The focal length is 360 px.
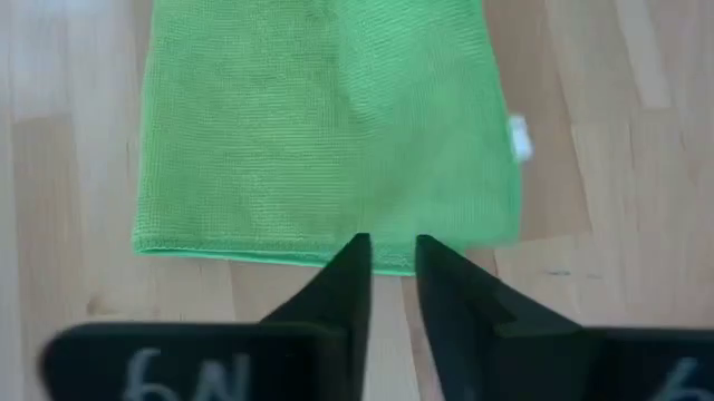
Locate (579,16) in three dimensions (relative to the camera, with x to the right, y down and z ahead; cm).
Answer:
(11.6, -9.6, 18.5)

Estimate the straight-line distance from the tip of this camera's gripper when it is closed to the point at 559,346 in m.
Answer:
0.07

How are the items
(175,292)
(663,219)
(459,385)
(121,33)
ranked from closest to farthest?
(459,385) → (663,219) → (175,292) → (121,33)

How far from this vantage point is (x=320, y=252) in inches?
7.41

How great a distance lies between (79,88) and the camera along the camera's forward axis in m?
0.23

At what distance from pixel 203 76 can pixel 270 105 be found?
0.04 metres

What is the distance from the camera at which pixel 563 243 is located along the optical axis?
6.93 inches

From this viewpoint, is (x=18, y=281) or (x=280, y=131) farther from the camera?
(x=18, y=281)

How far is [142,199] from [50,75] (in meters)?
0.12

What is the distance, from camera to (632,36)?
180 millimetres

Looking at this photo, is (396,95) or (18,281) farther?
(18,281)

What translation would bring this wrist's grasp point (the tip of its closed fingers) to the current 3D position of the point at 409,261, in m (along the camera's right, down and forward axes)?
(0.016, 0.011, 0.070)

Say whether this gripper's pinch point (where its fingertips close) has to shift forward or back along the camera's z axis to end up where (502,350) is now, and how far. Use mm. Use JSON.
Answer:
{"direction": "back", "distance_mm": 54}

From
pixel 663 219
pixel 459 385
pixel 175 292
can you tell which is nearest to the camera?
pixel 459 385

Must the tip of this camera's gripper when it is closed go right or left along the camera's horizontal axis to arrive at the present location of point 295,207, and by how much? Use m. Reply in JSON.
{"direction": "left", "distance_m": 0.042}

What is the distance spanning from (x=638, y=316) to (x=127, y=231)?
273 mm

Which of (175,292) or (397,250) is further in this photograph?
(175,292)

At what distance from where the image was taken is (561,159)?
0.18 metres

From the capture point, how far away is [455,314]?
0.07 meters

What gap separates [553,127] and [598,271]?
7.3cm

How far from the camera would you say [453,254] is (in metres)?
0.10

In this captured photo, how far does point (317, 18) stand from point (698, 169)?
20.6 cm

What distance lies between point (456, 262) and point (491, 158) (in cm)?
10.5

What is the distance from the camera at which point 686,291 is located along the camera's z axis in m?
0.17

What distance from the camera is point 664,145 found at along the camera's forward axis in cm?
17.3

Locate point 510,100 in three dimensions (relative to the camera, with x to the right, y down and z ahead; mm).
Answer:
(80, -52, 187)

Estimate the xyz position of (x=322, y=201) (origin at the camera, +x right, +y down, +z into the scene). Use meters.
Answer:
(-0.017, 0.000, 0.189)
